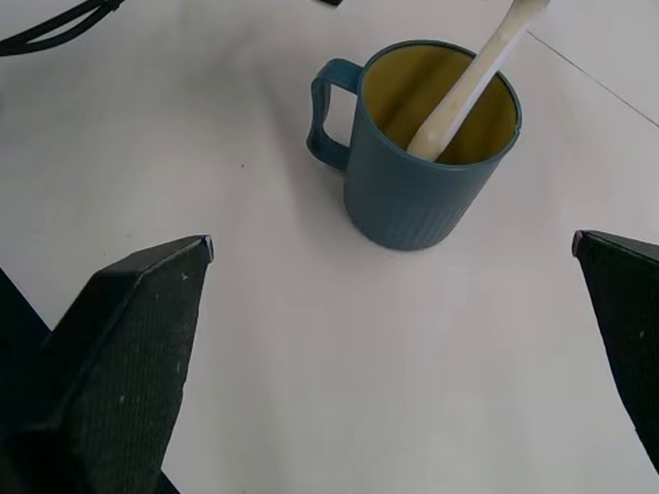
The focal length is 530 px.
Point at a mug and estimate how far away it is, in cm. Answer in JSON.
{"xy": [406, 202], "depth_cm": 26.7}
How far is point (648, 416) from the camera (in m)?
0.077
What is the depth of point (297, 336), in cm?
28.8
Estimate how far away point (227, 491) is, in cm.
24.3
